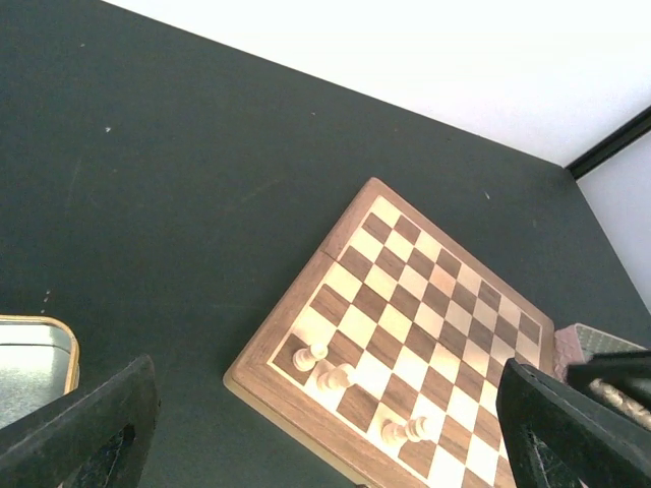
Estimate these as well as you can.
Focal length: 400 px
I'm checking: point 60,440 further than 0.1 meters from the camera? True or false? False.
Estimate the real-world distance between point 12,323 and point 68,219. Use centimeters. 10.9 centimeters.
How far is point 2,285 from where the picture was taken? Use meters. 0.264 meters.
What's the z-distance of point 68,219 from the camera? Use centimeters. 30.5 centimeters.
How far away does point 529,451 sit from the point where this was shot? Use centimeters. 8.2 centimeters.
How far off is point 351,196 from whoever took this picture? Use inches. 18.2 inches.
